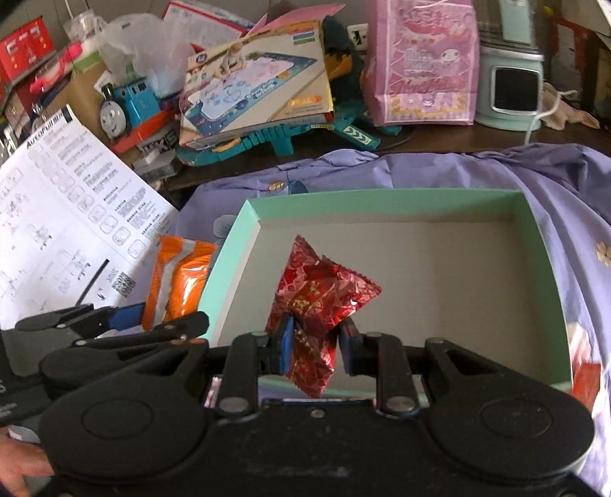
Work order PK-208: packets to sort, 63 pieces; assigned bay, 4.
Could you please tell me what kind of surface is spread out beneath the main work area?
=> The work area is covered with a wrinkled lavender cloth.
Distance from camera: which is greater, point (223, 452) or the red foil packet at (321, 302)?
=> the red foil packet at (321, 302)
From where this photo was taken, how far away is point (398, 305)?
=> 0.295 metres
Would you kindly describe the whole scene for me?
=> A black gripper is holding a shiny red packet over a shallow, open box with mint-green sides, which rests on a purple cloth. An orange packet and a printed sheet lie to the left. Behind them is a cluttered surface with a blue toy train, boxes and a pink bag with cartoon characters.
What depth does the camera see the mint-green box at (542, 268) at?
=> 0.229 metres
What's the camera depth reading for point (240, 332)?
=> 0.317 metres
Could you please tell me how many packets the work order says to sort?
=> The work order says to sort 63 pieces.
